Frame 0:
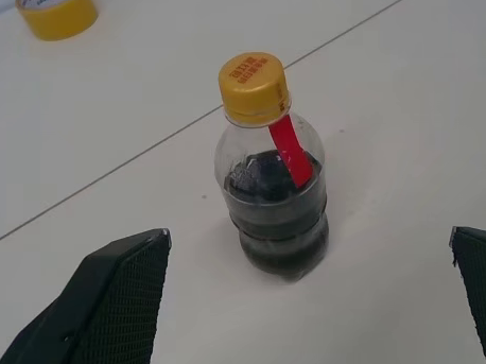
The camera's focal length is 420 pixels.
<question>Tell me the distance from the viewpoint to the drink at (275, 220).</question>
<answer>The scene depth at the drink at (275, 220) is 22 cm.</answer>
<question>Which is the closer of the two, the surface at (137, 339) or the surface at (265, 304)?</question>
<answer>Comparing the surface at (137, 339) and the surface at (265, 304), the smaller distance from the camera belongs to the surface at (137, 339).</answer>
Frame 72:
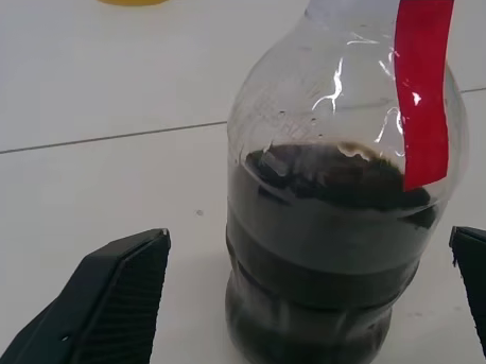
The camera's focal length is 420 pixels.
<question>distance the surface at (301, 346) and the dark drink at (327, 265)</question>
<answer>The real-world distance between the surface at (301, 346) and the dark drink at (327, 265) is approximately 5 cm.</answer>
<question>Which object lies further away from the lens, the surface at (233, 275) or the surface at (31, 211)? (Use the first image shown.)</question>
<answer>Of the surface at (233, 275) and the surface at (31, 211), the one with the larger depth is the surface at (31, 211).</answer>
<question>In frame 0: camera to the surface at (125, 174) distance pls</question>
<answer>The surface at (125, 174) appears at a camera distance of 35 cm.</answer>
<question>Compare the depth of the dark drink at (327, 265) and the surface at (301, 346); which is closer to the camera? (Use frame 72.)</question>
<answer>Between the dark drink at (327, 265) and the surface at (301, 346), the one that comes first in depth is the dark drink at (327, 265).</answer>
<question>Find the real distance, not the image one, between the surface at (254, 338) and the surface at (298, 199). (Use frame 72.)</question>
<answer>The Euclidean distance from the surface at (254, 338) to the surface at (298, 199) measures 7 cm.</answer>
